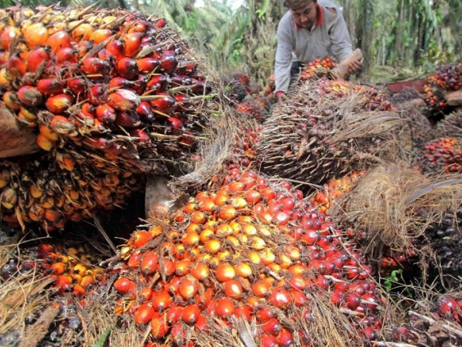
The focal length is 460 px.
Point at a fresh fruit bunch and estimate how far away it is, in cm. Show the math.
Position in the image: (326, 131)
Endpoints: (258, 153), (390, 107)
Size in the image = √((390 − 258)² + (153 − 107)²) = 140 px
Physical size ≈ 47.3 cm
Depth = focal length × physical size ÷ size in the image = 460 × 47.3 ÷ 140 = 155.4 cm
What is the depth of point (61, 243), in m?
1.133
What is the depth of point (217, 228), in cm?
104.3
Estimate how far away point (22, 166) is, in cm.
101.0
